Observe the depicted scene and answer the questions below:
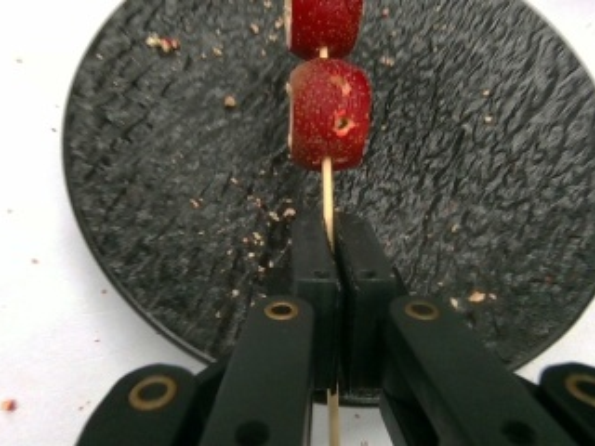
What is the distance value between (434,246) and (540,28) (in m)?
0.116

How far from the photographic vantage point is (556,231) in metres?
0.147

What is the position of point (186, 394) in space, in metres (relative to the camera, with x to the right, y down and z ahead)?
(-0.016, 0.024, 0.056)

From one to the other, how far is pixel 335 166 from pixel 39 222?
116mm

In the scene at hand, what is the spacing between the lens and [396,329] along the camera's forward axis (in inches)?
2.67

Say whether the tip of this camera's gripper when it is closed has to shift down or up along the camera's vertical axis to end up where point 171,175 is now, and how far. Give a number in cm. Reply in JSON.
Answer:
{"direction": "up", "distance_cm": 2.5}

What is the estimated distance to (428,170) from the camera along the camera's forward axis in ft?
0.532

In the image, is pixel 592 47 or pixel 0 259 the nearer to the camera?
pixel 0 259

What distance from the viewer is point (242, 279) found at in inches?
5.20

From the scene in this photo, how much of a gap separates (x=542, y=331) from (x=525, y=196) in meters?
0.054

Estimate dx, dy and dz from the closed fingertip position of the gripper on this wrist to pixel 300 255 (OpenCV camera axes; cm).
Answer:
(-0.6, -0.1, -2.8)

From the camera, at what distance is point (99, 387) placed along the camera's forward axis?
0.423 ft

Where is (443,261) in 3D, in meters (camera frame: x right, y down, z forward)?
(0.052, 0.013, 0.144)

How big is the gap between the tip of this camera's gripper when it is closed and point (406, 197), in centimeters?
5.8

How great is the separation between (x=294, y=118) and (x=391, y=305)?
0.052 metres

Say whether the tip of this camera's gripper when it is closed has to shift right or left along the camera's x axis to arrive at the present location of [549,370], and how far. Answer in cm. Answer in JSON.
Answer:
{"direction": "right", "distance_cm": 3.1}

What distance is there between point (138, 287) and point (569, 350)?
0.499 feet

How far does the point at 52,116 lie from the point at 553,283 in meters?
0.202

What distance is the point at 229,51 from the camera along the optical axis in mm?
173

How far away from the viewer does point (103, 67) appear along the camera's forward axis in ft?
0.500

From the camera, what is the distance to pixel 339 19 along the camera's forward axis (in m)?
0.106

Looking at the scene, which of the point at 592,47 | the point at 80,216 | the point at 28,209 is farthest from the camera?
the point at 592,47

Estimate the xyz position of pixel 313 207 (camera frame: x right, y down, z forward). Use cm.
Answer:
(0.6, -0.6, 15.1)

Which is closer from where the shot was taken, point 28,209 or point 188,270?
point 188,270

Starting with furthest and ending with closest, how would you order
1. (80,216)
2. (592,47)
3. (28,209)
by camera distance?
(592,47)
(28,209)
(80,216)

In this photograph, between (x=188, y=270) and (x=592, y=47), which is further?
(x=592, y=47)

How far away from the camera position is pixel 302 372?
57 mm
